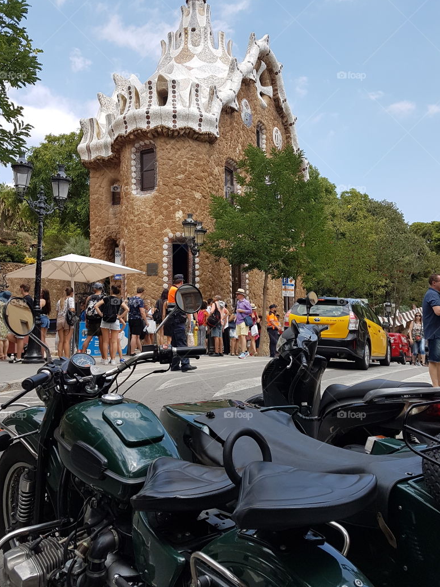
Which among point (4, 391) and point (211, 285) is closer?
point (4, 391)

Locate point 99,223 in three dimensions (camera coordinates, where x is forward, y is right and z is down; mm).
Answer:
(27842, -6151, -3571)

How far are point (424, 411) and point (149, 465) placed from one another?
51.0 inches

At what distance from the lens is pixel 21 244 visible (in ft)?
146

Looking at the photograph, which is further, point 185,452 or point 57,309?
point 57,309

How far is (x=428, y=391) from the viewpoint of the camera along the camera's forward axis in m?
2.47

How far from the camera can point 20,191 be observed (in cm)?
1265

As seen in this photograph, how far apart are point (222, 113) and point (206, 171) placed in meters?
3.33

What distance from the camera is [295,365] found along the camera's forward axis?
347 centimetres

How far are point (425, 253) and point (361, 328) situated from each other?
37.6 meters

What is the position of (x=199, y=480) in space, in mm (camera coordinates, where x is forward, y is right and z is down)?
(1745, -64, 586)

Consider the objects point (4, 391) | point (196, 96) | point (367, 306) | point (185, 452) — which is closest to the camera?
point (185, 452)

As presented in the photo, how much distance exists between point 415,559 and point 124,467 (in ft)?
3.23

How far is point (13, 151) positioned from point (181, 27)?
2008 centimetres

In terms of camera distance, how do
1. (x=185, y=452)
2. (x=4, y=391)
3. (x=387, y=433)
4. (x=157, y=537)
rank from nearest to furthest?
(x=157, y=537)
(x=185, y=452)
(x=387, y=433)
(x=4, y=391)

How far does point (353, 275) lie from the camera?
34061 millimetres

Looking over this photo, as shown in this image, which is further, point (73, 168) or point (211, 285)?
point (73, 168)

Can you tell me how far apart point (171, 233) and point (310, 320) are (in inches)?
525

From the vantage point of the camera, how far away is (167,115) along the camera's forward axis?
77.3 ft

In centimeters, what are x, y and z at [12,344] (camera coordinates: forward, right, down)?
(1403, -526, 127)

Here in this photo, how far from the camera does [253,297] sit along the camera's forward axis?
27266 mm

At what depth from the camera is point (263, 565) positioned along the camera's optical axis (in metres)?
1.45

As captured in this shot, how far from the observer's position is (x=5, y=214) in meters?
49.0
